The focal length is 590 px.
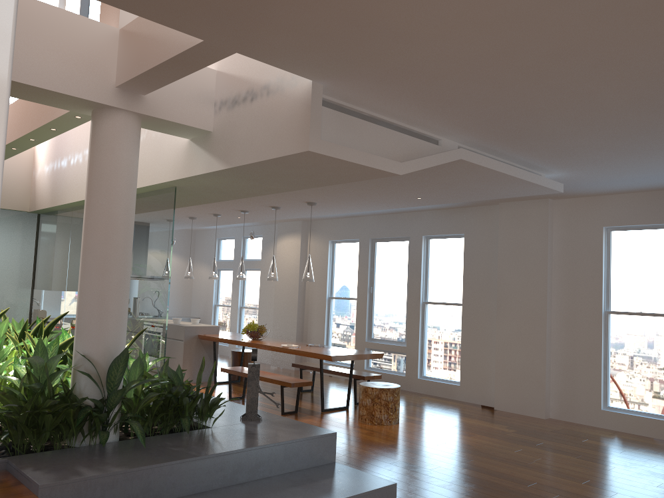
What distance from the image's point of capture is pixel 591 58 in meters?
3.13

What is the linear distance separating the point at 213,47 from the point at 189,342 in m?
6.16

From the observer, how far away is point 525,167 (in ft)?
18.8

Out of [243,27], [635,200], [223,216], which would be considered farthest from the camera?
[223,216]

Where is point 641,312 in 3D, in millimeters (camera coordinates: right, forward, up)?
(3484, 6651, -720)

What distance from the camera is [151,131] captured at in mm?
5192

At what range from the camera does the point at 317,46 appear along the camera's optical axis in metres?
3.14

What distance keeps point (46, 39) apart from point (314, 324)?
747 cm

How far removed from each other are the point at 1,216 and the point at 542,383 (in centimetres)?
702

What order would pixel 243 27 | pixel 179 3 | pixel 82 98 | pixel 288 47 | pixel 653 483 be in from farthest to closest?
1. pixel 653 483
2. pixel 82 98
3. pixel 288 47
4. pixel 243 27
5. pixel 179 3

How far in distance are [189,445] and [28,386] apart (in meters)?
1.07

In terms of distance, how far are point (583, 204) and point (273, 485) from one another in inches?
206

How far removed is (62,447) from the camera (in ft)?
12.4

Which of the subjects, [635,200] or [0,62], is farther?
[635,200]

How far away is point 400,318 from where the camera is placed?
9.16 metres

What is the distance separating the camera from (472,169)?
5.11m

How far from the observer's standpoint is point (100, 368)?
151 inches

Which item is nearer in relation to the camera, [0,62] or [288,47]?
[0,62]

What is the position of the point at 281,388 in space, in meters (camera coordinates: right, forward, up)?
(-0.57, 6.71, -1.59)

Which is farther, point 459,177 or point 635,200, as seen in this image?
point 635,200

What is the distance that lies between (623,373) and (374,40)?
5.44 m

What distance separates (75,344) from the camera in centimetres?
389

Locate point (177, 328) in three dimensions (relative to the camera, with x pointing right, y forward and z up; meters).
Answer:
(-2.29, 8.77, -1.19)
